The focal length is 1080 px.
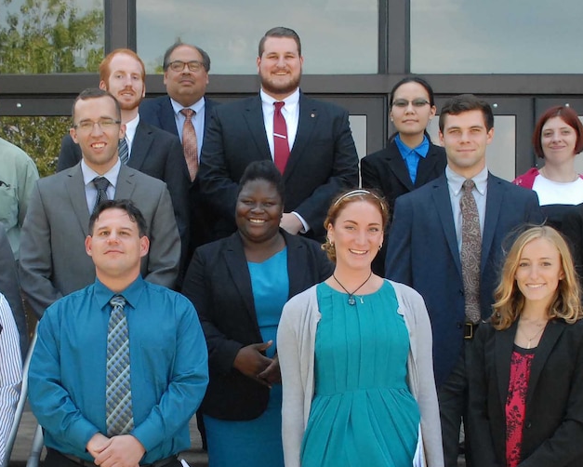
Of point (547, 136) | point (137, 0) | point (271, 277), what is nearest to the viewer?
point (271, 277)

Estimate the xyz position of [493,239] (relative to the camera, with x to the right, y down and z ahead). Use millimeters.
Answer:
(820, 29, 4464)

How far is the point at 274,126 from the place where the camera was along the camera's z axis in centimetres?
513

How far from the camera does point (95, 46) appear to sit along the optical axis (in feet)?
28.5

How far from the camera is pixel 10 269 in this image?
177 inches

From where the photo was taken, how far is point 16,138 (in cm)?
860

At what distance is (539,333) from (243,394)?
118 centimetres

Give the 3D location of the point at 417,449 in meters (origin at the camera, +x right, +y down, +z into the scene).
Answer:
(0.44, 0.76, 3.77)

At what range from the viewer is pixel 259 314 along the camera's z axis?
4331 millimetres

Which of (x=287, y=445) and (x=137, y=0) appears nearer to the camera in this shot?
(x=287, y=445)

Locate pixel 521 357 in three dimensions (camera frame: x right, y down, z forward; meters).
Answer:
(0.81, 0.44, 3.83)

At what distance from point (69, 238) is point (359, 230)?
4.62 feet

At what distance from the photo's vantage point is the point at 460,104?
456 centimetres

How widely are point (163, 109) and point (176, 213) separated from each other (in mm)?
676

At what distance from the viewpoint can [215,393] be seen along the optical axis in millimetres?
4292

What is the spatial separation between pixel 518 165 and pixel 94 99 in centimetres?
483

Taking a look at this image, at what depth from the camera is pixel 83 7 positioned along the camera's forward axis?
28.5ft

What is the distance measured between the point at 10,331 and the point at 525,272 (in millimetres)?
1852

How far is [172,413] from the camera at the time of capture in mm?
3678

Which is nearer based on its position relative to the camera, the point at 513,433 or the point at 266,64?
the point at 513,433

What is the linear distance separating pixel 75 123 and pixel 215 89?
400cm

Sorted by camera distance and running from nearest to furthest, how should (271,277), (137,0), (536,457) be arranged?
(536,457) → (271,277) → (137,0)

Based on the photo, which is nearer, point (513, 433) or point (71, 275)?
point (513, 433)
